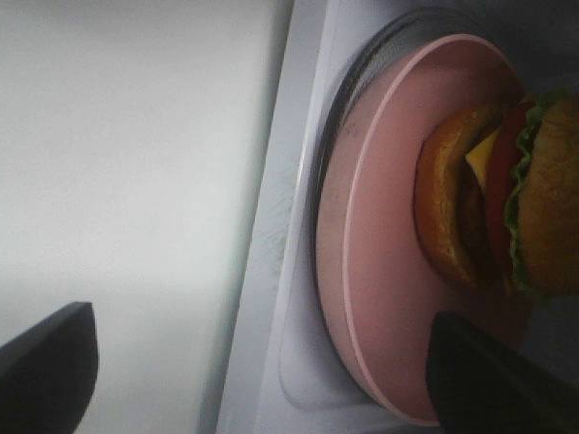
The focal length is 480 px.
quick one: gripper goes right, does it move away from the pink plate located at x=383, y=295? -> No.
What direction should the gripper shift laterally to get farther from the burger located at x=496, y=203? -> Left.
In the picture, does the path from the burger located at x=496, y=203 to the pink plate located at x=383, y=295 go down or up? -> Down.
